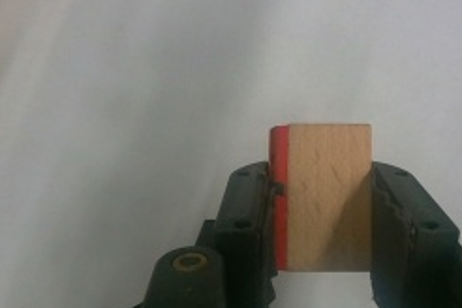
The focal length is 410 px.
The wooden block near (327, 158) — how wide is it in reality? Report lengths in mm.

18 mm

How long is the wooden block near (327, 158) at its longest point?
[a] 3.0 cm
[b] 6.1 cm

a

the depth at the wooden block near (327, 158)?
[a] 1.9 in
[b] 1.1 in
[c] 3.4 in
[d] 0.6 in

c

